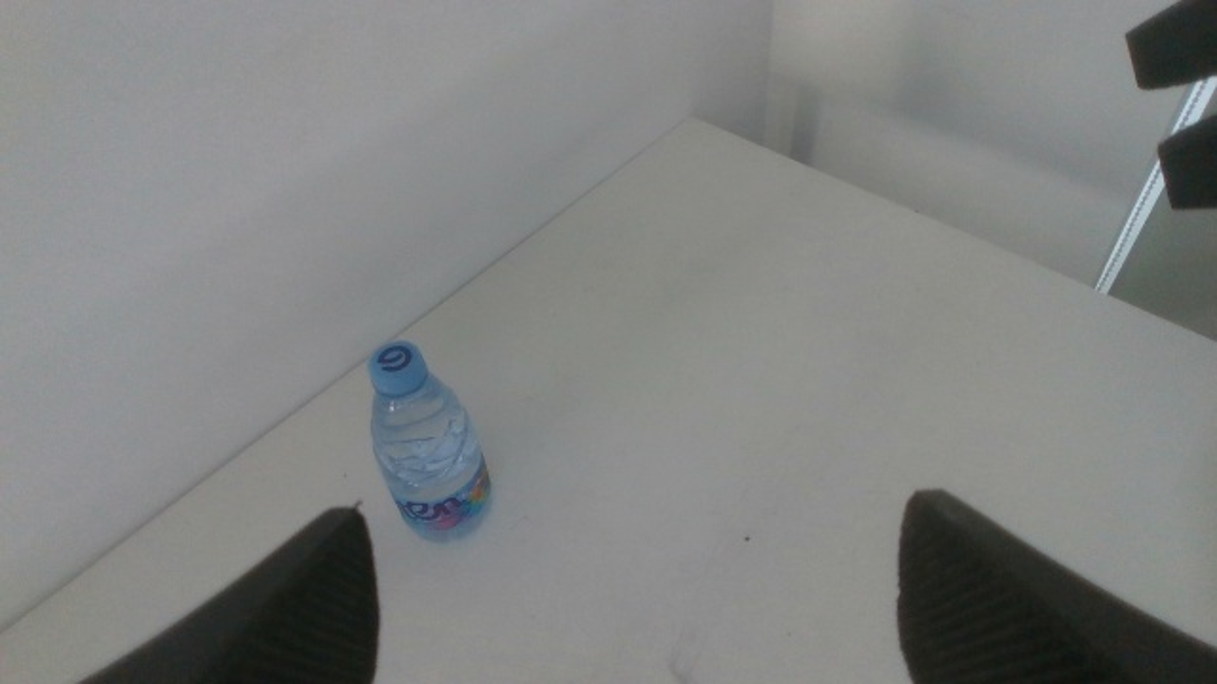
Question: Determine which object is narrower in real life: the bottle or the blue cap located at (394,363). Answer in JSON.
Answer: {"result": "blue cap"}

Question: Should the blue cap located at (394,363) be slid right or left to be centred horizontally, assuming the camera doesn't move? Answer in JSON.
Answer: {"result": "right"}

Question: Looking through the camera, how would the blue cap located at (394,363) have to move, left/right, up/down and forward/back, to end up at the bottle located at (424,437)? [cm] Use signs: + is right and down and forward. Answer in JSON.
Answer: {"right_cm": 1.0, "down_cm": 4.7, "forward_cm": 3.7}

